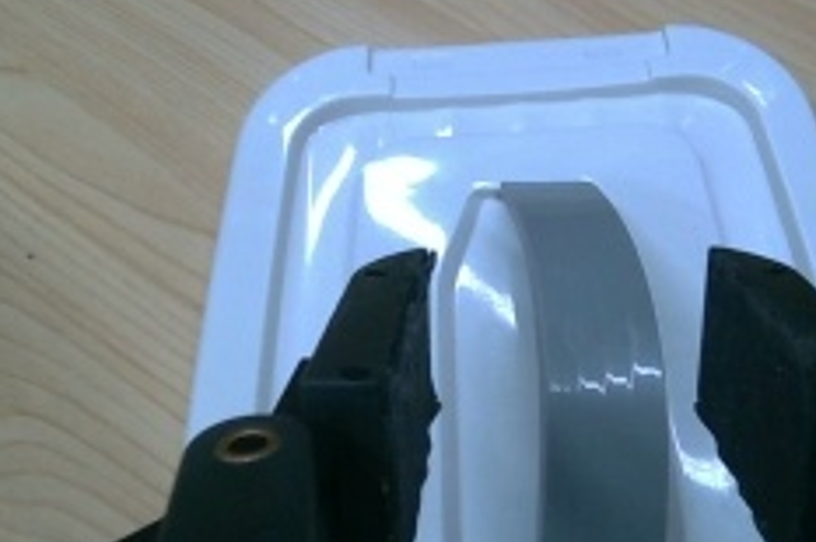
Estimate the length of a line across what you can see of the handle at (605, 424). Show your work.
Real size ≈ 2.3 cm
Edges: (539, 430), (665, 420)
Apparent size = sqrt((665 - 539)^2 + (430 - 420)^2) = 126 px
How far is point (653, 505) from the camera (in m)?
0.138
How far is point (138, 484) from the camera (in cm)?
18.2
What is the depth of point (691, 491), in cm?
16.9
